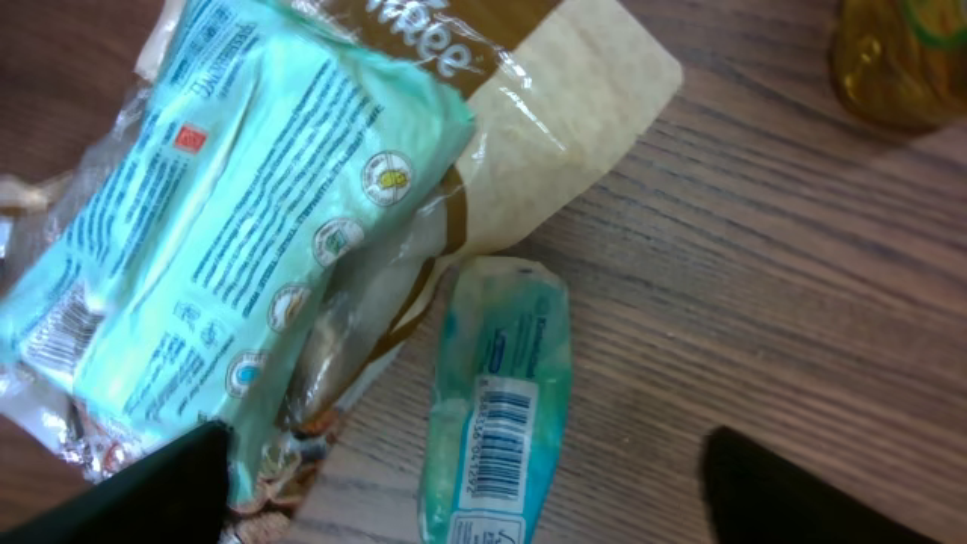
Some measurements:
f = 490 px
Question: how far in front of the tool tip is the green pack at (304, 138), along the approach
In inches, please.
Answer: About 1.7 in along the axis.

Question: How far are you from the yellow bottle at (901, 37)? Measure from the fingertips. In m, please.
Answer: About 0.147 m straight-line.

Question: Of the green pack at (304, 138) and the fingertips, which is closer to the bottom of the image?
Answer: The fingertips are nearer the bottom of the image than the green pack at (304, 138).

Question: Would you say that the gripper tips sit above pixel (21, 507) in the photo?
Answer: Yes.

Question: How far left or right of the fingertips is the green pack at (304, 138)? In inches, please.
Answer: Best guess: 1.6 in left.

